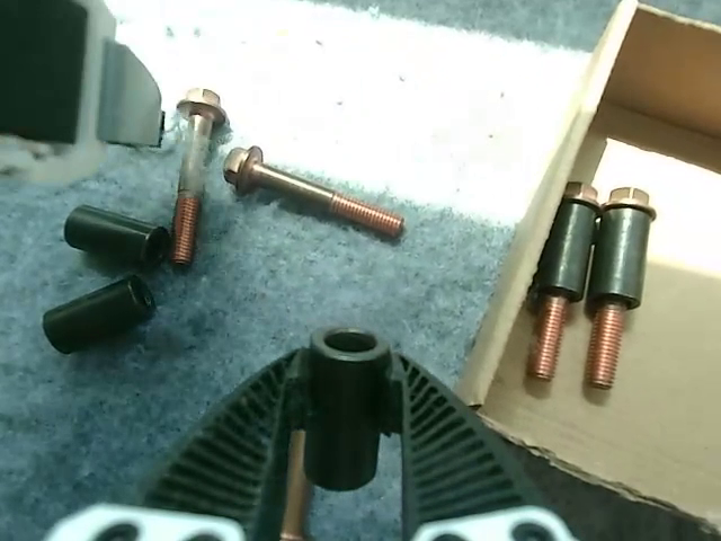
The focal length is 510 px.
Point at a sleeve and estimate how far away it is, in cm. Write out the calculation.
Pixel: (340, 423)
Edge pixels: (346, 491), (352, 329)
Apparent size = √((352 − 346)² + (491 − 329)²) = 162 px
Physical size ≈ 3.7 cm
Depth = focal length × physical size / apparent size = 510 × 3.7 / 162 = 11.6 cm
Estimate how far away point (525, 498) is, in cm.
7.9
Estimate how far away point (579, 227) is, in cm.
18.6
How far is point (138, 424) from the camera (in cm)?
18.6
